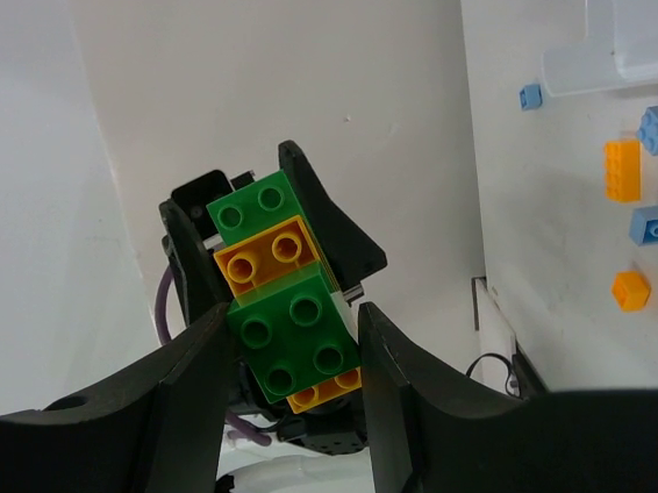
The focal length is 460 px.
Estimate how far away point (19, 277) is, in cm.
82.6
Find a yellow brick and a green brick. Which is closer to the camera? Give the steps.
Yellow brick: at (622, 154), depth ≈ 23.3 cm
Green brick: at (292, 331), depth ≈ 13.4 cm
Comparison: 13.4 < 23.3
Closer to the camera: green brick
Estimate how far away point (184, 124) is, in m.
0.692
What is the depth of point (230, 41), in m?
0.656
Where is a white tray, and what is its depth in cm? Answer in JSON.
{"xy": [633, 44], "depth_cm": 21.8}
